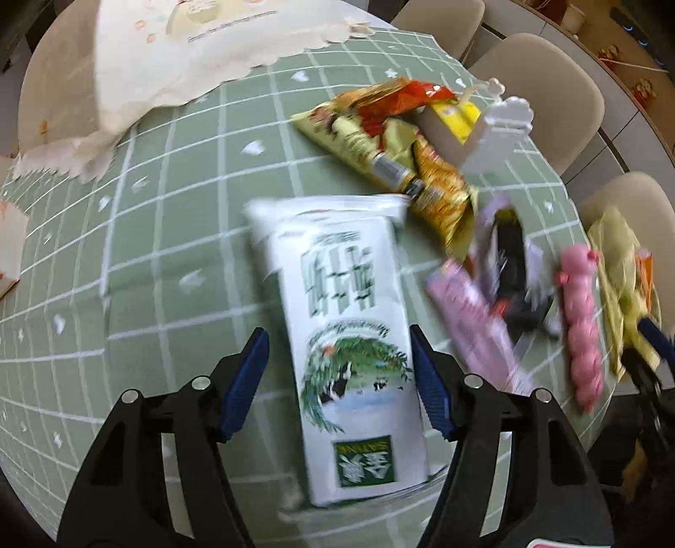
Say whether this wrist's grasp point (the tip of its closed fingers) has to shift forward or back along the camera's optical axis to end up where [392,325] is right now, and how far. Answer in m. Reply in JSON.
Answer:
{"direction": "back", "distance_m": 0.030}

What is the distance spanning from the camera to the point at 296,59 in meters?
0.220

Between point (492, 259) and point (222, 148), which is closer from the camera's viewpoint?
point (492, 259)

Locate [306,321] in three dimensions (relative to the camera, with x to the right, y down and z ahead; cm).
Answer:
(-1.2, 2.1, 10.3)

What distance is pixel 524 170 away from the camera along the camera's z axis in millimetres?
193

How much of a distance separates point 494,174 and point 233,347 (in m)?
0.236

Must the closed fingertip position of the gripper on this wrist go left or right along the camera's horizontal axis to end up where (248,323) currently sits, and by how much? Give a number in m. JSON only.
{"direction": "left", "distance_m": 0.046}

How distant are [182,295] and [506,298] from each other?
0.610 feet

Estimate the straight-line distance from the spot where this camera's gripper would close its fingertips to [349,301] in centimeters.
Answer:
3.4

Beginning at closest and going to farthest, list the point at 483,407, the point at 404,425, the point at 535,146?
1. the point at 483,407
2. the point at 404,425
3. the point at 535,146

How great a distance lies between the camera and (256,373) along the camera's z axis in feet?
0.316

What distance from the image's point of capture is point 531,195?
7.16 inches

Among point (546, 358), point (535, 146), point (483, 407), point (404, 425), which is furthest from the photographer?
point (535, 146)

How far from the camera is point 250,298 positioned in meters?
0.135

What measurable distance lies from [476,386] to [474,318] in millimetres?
64

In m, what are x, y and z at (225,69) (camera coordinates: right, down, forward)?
(-0.117, -0.213, 0.196)

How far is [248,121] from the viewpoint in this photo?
0.585 ft

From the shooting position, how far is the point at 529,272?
0.508 ft

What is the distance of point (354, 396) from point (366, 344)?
2.2 centimetres

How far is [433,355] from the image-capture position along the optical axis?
3.52 inches

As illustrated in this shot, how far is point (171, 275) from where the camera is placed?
0.440 ft

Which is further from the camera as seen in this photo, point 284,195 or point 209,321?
point 284,195

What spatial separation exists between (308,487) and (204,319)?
0.111 meters

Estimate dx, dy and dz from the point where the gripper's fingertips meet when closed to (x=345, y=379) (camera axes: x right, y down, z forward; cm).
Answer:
(0.4, 0.9, -3.5)

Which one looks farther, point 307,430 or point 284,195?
point 284,195

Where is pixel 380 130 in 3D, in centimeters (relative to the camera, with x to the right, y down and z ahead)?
(3.2, -9.7, 16.1)

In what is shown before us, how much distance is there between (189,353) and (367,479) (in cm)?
11.1
